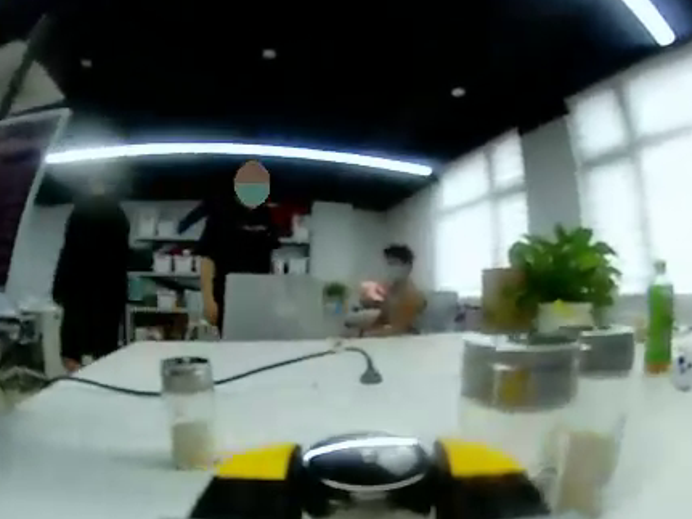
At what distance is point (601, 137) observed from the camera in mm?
2028

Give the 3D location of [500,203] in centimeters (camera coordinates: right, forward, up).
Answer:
(164.1, 331.1, 63.9)

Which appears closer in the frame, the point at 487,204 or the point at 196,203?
the point at 487,204

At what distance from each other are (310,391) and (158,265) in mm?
5068

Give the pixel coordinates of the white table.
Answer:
(56, 494)

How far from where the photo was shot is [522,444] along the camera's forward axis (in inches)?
4.03

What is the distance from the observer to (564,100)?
2361mm

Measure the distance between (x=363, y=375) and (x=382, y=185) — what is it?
5259mm

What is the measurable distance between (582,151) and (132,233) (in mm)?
5873

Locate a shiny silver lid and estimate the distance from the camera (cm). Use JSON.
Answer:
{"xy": [365, 461], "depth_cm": 8.9}

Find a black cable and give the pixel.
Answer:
(265, 370)

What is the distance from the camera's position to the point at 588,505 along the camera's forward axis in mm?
127

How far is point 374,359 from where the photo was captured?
76.3 cm

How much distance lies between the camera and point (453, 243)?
412.6 cm

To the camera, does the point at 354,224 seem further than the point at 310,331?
Yes

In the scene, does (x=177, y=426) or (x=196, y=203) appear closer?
(x=177, y=426)

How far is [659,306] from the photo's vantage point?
412mm

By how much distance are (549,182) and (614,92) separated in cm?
109.4

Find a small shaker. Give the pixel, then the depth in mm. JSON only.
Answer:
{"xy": [185, 415], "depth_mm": 220}

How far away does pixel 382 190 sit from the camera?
18.752 ft

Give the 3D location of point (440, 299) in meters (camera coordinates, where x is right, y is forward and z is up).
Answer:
(0.805, 2.759, -0.335)
